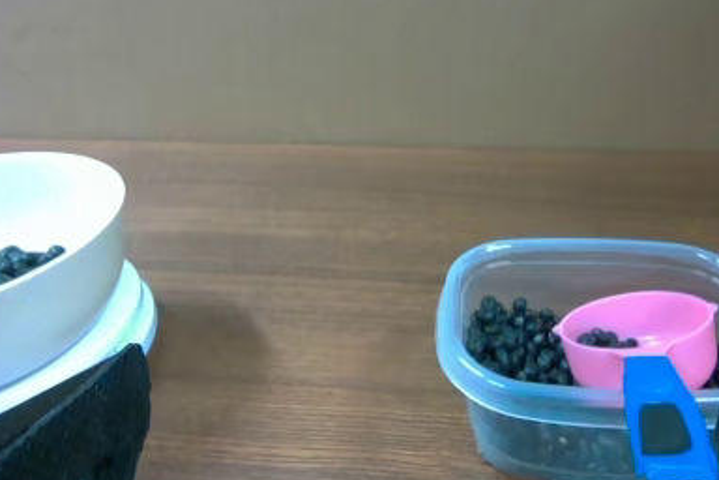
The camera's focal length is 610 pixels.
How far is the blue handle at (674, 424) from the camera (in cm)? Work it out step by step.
Physical size ≈ 2.5 cm
Opposite edges: (630, 433), (702, 419)
Size in pixels = sqrt((702 - 630)^2 + (433 - 419)^2) = 73 px
Distance from the camera = focal length * physical size / size in pixels = 610 * 2.5 / 73 = 20.9 cm
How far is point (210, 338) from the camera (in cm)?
37.3
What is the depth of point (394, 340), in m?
0.37
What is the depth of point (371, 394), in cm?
33.3
